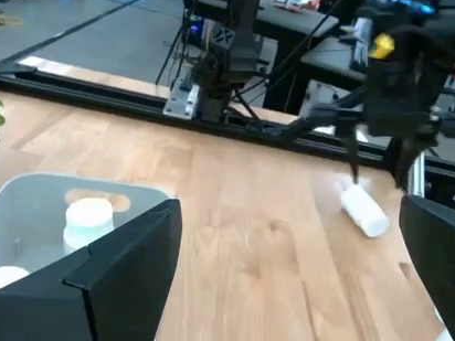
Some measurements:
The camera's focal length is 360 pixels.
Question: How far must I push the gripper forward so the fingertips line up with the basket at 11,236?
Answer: 6.4 inches.

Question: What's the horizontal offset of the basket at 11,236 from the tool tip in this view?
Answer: 8.7 inches left.

